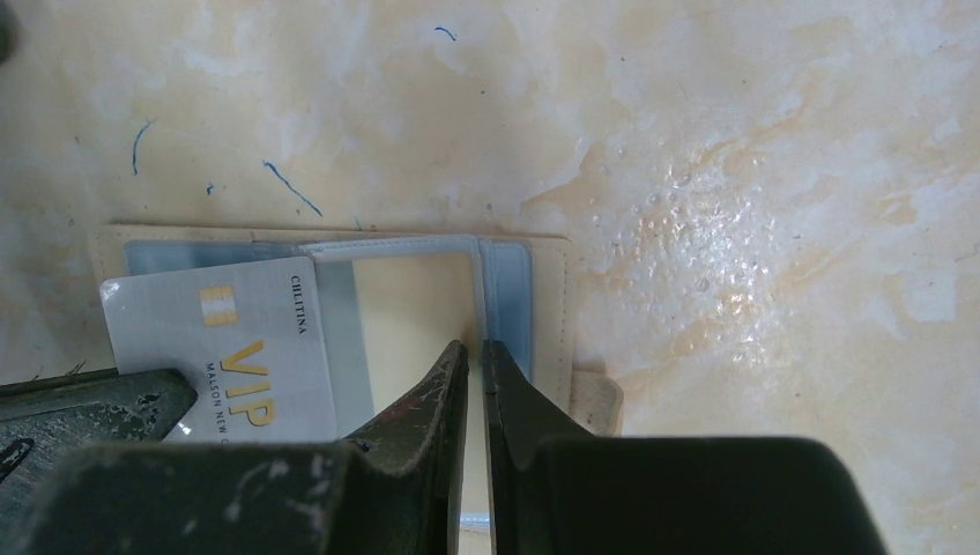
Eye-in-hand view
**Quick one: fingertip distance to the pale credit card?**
roughly 7.5 cm

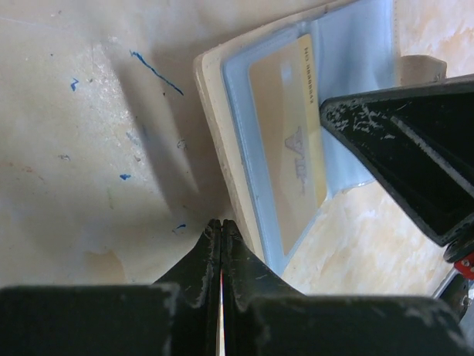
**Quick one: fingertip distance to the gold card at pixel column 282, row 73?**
roughly 7.3 cm

